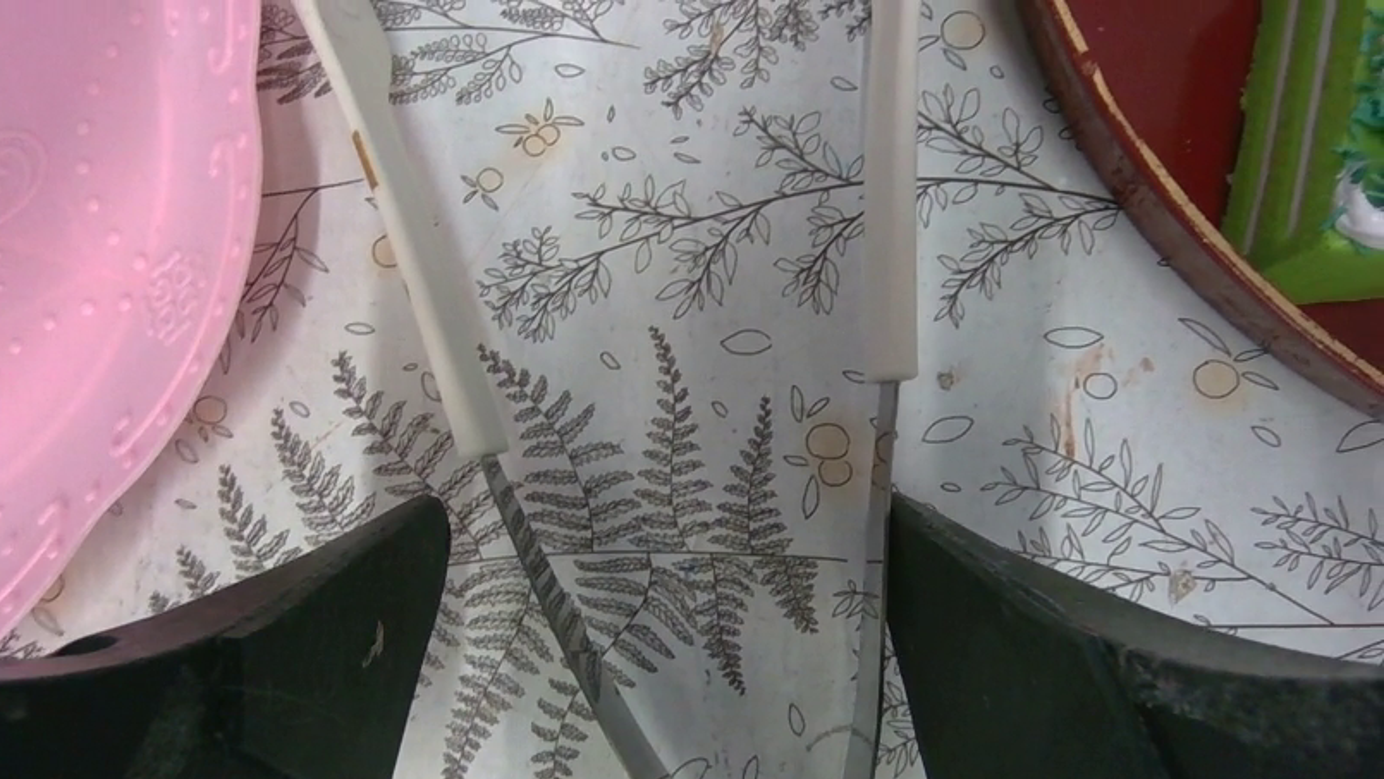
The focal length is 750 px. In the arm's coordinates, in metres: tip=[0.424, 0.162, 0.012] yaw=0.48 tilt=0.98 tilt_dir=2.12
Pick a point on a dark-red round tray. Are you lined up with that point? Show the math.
Dark-red round tray: at (1144, 61)
Going straight down, the gripper lands at: (662, 511)
Error right in the picture ≈ 0.100 m
Error up in the picture ≈ 0.091 m
Picture right, in the arm's axes = (cos(yaw), sin(yaw)) = (cos(0.48), sin(0.48)) = (0.887, 0.462)
Picture up, in the arm's axes = (-sin(yaw), cos(yaw)) = (-0.462, 0.887)
Move = error right × picture right + error up × picture up = 0.100 × (0.887, 0.462) + 0.091 × (-0.462, 0.887) = (0.047, 0.127) m
Target = tip + move = (0.424, 0.162) + (0.047, 0.127) = (0.471, 0.289) m
Distance to move = √(0.047² + 0.127²) = 0.135 m
Lined up (within 0.02 m)? 0.135 ≥ 0.02, so no
